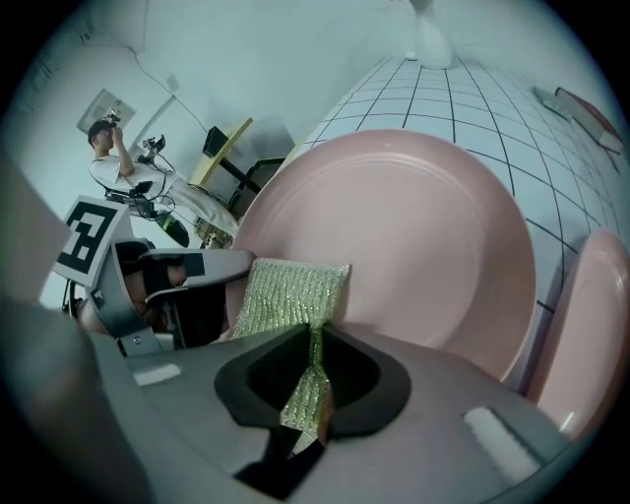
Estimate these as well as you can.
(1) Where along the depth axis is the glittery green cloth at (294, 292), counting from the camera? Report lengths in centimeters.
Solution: approximately 12.3cm
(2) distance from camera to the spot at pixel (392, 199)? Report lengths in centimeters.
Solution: approximately 12.1cm
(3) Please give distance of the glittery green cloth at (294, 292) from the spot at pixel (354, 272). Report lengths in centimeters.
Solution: approximately 5.3cm
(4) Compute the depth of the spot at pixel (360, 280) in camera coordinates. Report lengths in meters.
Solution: approximately 0.115m
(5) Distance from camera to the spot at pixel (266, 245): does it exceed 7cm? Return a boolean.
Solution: true
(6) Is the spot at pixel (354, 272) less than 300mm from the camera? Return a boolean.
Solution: true
